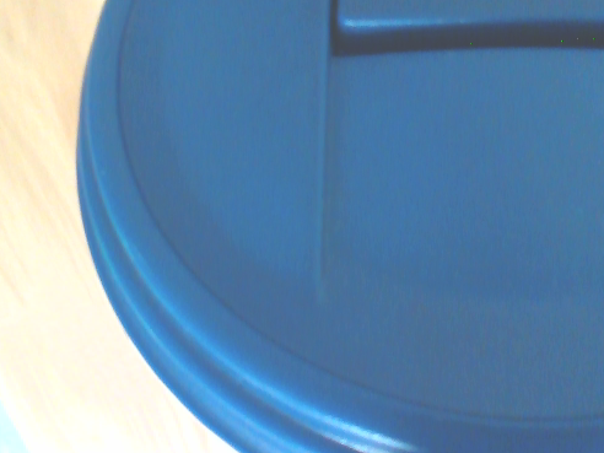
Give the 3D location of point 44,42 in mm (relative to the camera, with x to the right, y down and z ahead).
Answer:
(-127, -91, 364)

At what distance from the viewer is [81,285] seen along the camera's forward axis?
1.342 feet

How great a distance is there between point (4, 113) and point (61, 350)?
0.450 ft

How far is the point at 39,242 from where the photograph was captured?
39.9 centimetres

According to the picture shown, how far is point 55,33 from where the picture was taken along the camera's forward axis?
36.3cm

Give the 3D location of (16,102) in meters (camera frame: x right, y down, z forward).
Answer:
(-0.144, -0.063, 0.373)

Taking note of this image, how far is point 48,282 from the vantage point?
1.338ft

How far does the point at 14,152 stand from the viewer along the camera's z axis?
38.2 cm

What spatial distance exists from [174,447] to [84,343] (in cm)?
8.5

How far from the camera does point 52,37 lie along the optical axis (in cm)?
36.3

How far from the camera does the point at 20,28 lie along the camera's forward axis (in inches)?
14.21

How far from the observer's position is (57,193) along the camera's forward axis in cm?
39.0

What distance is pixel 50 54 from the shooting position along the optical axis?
366 millimetres

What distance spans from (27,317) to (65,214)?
0.066 meters

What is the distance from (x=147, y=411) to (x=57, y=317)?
77 mm

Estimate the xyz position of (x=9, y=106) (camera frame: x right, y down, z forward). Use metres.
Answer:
(-0.148, -0.061, 0.373)
